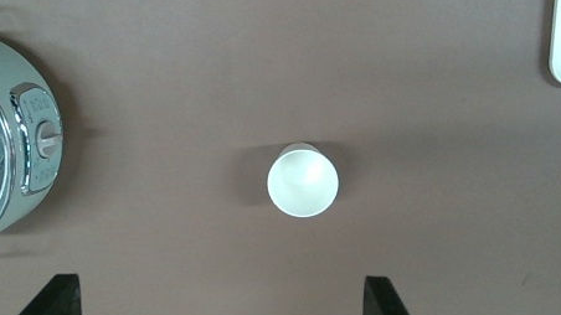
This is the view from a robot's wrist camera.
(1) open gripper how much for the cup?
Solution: Roughly 0.075 metres
